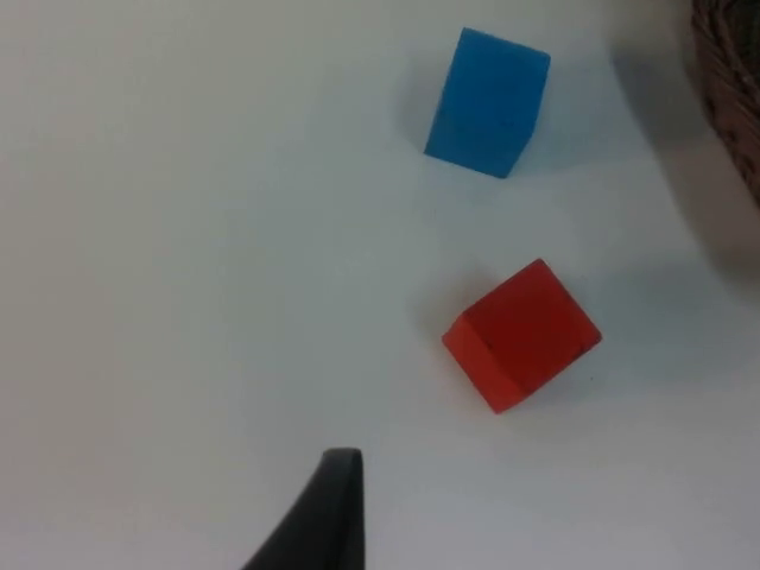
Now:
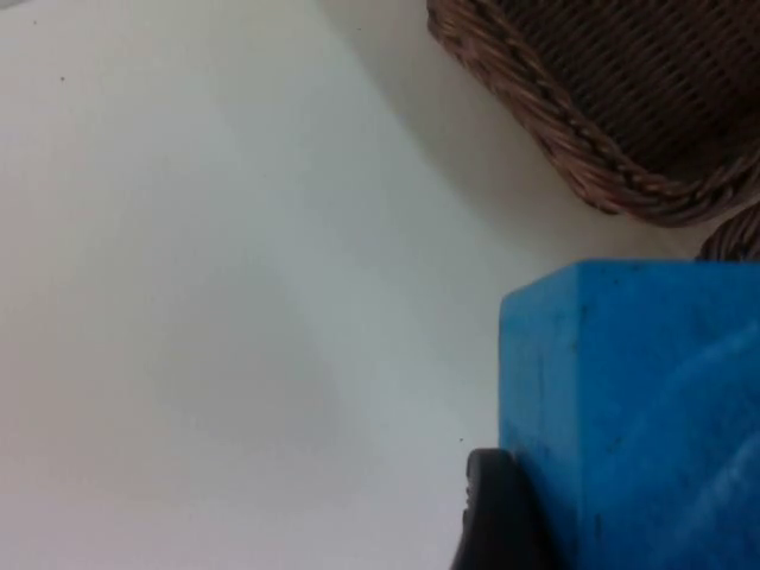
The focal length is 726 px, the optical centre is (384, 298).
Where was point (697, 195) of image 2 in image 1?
out of view
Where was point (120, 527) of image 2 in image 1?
[284, 84]
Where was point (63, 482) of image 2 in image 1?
[255, 50]
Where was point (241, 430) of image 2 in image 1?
[373, 55]
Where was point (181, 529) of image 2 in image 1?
[322, 97]
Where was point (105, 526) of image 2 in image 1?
[275, 81]
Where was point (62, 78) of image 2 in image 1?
out of view
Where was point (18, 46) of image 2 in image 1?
out of view
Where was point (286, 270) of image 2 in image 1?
out of view
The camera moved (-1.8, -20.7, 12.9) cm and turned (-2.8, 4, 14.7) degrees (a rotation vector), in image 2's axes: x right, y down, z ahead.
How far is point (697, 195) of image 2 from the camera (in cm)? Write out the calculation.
Same point in image 1: out of view, so can't triangulate
Depth ≈ 26.4 cm
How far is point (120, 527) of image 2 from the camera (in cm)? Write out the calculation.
Same point in image 1: (284, 84)
Lens distortion: small
Corrected for the turn = (284, 84) rotated by (2.8, -4, -14.7) degrees = (173, 82)
Shift in y = 82 - 527 = -445 px
Pixels from centre = 82 - 298 = -216 px
Depth = (focal length * move down - pixels from centre * move ahead) / shift = (726 * (-20.7) - (-216) * 12.9) / (-445) = (-15028.2 - (-2786.4)) / (-445) = -12241.8 / (-445) = 27.5 cm
